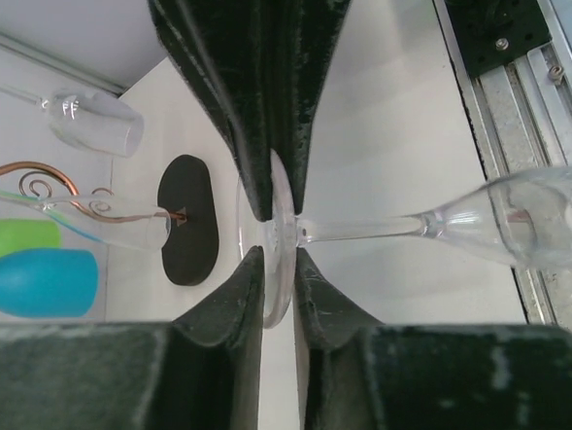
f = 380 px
[INFO] pixel (122, 228) depth: 40.8 centimetres
[INFO] range to pixel (536, 295): 30.7 centimetres
[INFO] depth order pixel (327, 317) vs pixel (486, 274) - farther: pixel (486, 274)
[INFO] pixel (122, 228) to pixel (486, 274) straight line: 36.4 centimetres
[INFO] less depth (pixel (500, 5) vs pixel (123, 25)): pixel (500, 5)
